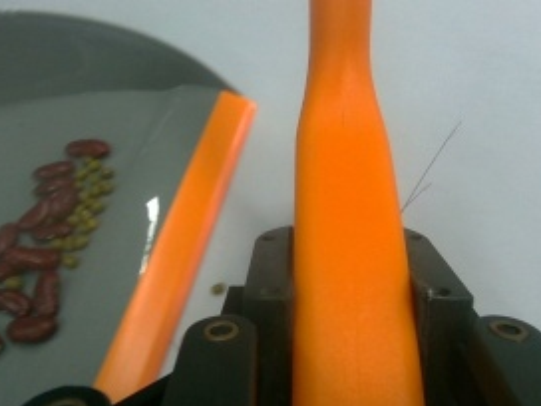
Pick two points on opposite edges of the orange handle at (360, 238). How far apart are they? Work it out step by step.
True span ≈ 2.2 cm
Opposite edges: (295, 238), (402, 238)
Apparent span = 402 - 295 = 107 px
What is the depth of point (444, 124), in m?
0.198
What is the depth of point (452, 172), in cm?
18.5
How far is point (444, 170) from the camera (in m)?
0.186
